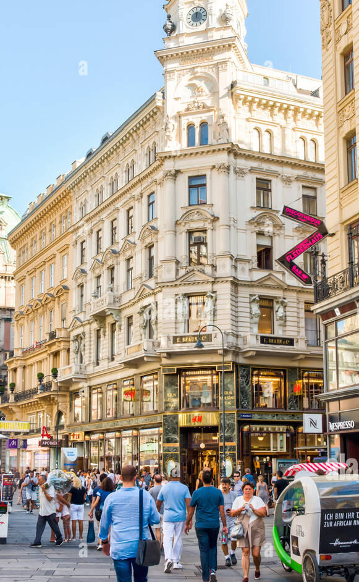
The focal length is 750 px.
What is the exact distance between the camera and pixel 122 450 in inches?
1734

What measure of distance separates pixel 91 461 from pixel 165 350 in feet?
44.7

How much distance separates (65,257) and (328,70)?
32.5 metres

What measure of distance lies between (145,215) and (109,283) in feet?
20.4

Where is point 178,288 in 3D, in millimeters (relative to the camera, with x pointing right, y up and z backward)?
(-34, 108, -40089)

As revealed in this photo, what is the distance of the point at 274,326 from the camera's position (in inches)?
1623

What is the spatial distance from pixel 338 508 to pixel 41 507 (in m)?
8.93

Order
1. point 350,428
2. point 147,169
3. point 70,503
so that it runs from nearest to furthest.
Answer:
point 70,503, point 350,428, point 147,169

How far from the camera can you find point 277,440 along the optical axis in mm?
39465

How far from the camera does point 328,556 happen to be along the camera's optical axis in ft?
35.6

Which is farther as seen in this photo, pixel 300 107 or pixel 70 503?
pixel 300 107

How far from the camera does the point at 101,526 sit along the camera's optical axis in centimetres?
837

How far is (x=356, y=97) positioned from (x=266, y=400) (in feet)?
60.9

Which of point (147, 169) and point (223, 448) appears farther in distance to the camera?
point (147, 169)

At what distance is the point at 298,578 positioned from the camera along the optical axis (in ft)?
41.6

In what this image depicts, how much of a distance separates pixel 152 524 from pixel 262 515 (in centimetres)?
400

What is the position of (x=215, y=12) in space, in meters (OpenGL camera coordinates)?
(2.03, 15.77, -43.38)

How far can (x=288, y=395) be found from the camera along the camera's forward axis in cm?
4046

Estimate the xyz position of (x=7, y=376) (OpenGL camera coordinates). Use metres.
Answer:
(-17.82, -8.88, -76.96)

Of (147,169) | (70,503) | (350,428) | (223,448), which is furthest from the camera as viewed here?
(147,169)

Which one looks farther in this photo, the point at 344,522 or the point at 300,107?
the point at 300,107

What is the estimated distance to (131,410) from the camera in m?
43.4

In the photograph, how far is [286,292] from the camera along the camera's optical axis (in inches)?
1645
